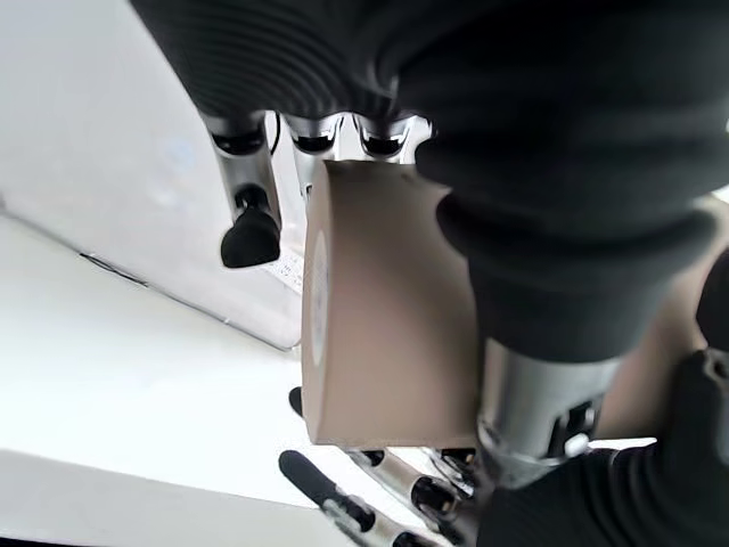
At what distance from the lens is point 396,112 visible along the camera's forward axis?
3.65 inches

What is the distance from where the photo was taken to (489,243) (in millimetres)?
58

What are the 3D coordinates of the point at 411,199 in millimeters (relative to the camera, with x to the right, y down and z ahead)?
(11, -24, 90)

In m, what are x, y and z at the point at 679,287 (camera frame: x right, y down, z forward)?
(0.081, -0.001, 0.091)

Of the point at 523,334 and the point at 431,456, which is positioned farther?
the point at 431,456

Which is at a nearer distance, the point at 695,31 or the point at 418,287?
the point at 695,31

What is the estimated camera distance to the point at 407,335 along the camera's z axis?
8.4cm

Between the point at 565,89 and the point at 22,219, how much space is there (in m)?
0.776

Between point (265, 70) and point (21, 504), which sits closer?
point (265, 70)

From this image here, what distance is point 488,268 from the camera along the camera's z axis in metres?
0.061

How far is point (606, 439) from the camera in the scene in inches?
3.67

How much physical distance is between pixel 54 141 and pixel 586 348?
0.773m

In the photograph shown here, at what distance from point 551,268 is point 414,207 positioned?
4.3 centimetres

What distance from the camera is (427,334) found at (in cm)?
8.4

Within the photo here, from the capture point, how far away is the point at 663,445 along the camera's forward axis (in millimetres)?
89

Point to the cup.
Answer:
[387, 320]

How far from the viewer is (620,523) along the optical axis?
86mm

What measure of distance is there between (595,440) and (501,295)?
6.1 centimetres
